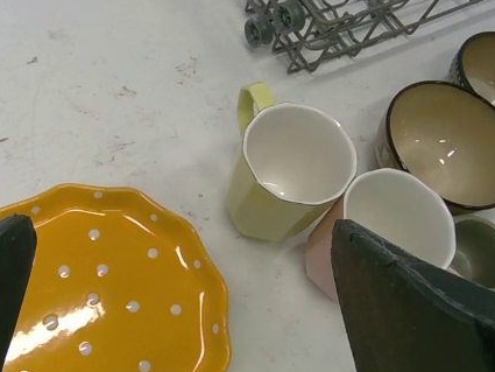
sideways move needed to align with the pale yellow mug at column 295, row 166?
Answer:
77 millimetres right
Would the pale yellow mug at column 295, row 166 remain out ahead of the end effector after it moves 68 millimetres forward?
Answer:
yep
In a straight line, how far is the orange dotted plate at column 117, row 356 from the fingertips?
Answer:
about 223 millimetres
